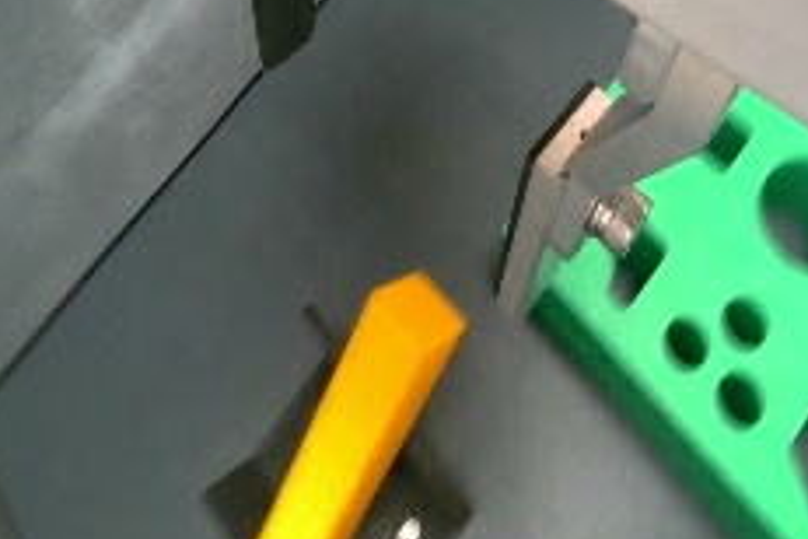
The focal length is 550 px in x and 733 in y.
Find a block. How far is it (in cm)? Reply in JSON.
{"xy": [407, 330], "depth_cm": 23.2}
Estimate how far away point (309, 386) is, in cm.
36.0
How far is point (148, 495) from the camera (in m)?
0.365
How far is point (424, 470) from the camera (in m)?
0.292
